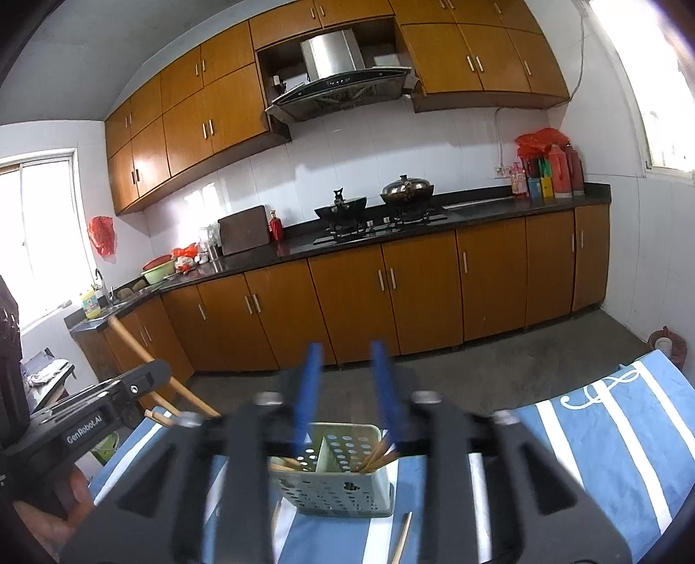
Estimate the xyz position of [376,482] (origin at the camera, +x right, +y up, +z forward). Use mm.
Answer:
(28, -185, 195)

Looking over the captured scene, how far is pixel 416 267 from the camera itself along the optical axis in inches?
50.92

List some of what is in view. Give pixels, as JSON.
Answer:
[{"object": "blue-and-white striped cloth", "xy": [608, 434]}]

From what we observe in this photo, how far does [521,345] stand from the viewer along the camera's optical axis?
1293mm

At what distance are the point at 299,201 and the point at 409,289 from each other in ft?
3.300

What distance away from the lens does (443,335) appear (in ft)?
4.621

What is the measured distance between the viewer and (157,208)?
1.943 m

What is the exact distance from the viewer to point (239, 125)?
1307 millimetres

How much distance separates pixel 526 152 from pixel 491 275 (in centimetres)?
99.2

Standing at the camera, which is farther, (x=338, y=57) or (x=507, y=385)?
(x=338, y=57)

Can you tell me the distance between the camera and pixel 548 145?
1.190 meters

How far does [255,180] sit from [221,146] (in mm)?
439

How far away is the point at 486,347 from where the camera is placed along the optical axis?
139.3 centimetres

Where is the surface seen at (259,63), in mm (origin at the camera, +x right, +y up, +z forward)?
(-537, 1361, 1175)

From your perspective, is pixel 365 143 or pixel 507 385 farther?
pixel 365 143

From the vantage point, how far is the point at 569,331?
1.208 meters

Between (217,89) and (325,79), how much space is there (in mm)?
747

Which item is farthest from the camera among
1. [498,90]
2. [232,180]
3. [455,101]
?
[232,180]
